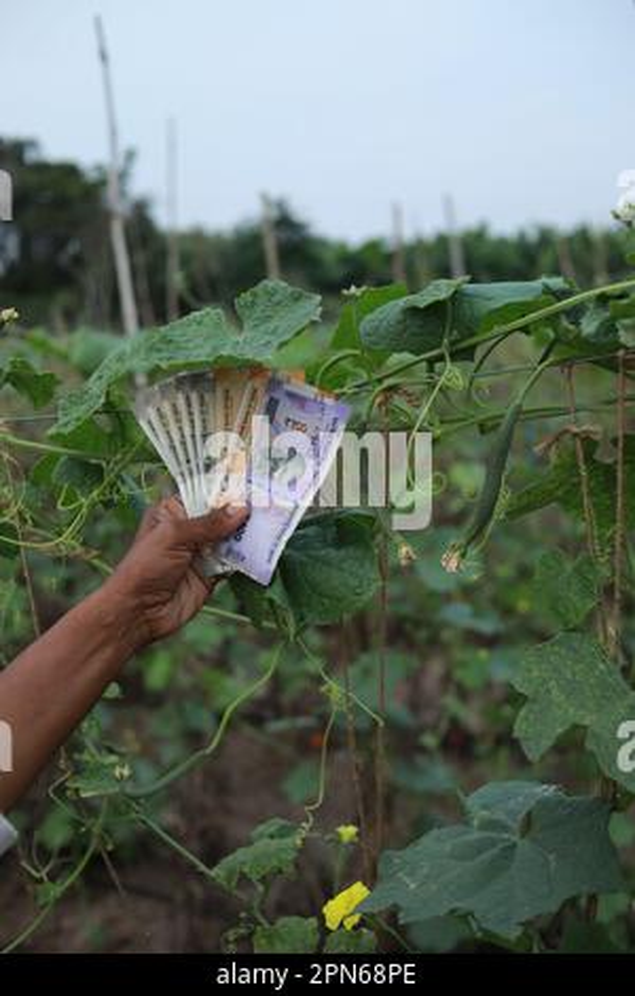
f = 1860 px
Give the depth of the large green leaf @ (x=200, y=344) relative to the camera. Measure in m. Answer in a sentence. It's about 1.3 m away.
How far is the green stem @ (x=216, y=736) from where the picture was taken in m? Tell me briefly. 1.4 m or so.
How far does pixel (x=542, y=657) lie from the point of view of this shot in m? Tell me briefly. Approximately 1.3 m.
Estimate the camera's range to pixel (x=415, y=458). Measure in m. Tell me briefly. Estimated at 1.4 m.
What depth would a depth sensor at the camera report for pixel (x=291, y=564) in m? Answer in a sentence. The camera is 1.4 m from pixel (x=291, y=564).
camera to pixel (x=189, y=393) distance pls
Measure in m. Answer in a sentence. It's roughly 1.3 m from the lens.
